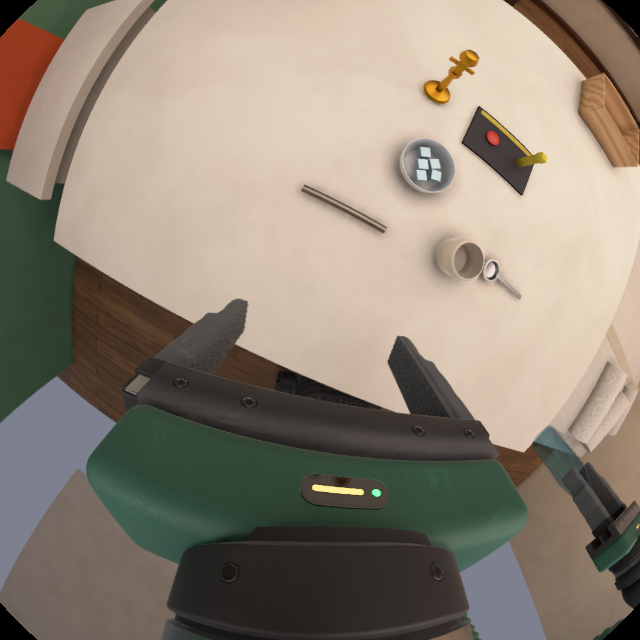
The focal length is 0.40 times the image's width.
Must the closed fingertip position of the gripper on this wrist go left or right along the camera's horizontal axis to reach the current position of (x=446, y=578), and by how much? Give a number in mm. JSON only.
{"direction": "right", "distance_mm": 20}

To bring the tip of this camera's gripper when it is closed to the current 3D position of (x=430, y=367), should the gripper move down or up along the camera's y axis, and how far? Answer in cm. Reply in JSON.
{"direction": "down", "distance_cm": 1.9}

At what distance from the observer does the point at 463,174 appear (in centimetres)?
43.2

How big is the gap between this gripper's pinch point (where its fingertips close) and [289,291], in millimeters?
354

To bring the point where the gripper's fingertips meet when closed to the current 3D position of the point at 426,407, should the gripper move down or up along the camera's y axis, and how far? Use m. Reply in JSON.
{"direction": "down", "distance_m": 0.035}

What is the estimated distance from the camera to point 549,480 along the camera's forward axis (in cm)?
173.7

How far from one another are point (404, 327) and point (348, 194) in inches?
12.11

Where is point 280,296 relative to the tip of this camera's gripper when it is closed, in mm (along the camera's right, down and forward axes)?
(-83, -59, 345)

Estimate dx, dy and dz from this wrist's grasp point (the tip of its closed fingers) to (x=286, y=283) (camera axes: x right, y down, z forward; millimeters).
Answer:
(-69, -84, 336)

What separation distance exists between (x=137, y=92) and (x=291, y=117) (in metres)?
0.440

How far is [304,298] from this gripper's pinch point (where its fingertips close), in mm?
352

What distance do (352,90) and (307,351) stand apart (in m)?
0.584

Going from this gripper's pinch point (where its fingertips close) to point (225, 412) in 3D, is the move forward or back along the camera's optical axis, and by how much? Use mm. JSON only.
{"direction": "back", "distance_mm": 126}

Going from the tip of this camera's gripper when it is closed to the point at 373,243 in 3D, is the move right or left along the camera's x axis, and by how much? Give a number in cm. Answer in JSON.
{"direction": "right", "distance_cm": 10.6}

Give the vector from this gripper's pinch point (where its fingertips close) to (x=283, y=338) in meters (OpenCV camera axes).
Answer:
(-0.081, 0.031, 0.377)

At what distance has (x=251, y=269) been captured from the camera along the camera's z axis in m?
0.511

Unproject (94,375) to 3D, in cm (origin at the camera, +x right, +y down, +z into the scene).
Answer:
(-188.9, 46.5, 153.6)

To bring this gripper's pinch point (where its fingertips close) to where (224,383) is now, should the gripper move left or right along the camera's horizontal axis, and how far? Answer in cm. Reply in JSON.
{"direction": "left", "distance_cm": 2.8}

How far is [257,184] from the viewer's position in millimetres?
452

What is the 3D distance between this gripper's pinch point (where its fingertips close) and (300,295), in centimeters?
35.2
